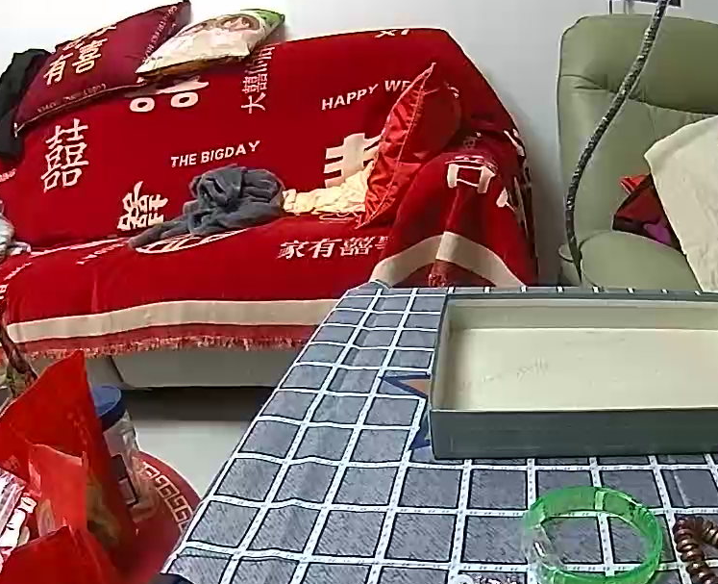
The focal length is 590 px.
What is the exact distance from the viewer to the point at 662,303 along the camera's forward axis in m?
0.503

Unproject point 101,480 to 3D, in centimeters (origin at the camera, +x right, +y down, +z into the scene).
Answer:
(-27.8, 18.3, 56.3)

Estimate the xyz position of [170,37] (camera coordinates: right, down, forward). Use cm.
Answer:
(-69.6, -94.0, 194.5)

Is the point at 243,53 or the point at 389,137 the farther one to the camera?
the point at 243,53

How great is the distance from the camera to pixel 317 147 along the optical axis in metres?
1.749

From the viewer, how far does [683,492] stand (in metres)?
0.294

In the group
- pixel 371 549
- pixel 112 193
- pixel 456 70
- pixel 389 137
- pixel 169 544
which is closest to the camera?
pixel 371 549

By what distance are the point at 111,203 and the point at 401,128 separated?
1114 millimetres

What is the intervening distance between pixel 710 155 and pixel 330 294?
0.776 m

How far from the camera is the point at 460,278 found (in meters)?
1.111

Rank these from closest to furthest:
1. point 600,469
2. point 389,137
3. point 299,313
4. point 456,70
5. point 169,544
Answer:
point 600,469 < point 169,544 < point 299,313 < point 389,137 < point 456,70

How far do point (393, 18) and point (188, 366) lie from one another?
1.305 m

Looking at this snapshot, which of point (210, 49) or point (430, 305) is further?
point (210, 49)

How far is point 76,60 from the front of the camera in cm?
187.6

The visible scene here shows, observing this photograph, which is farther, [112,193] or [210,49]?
[112,193]

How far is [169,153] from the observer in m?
1.863

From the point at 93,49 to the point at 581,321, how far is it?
6.584ft

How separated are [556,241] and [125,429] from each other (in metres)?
1.582

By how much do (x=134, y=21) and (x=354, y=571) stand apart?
2.170 meters

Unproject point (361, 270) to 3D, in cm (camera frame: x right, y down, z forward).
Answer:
(0.5, -4.3, 120.9)

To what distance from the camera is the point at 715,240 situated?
2.648 feet

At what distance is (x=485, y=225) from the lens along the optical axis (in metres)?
1.098

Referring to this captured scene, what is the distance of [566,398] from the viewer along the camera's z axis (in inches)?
15.97
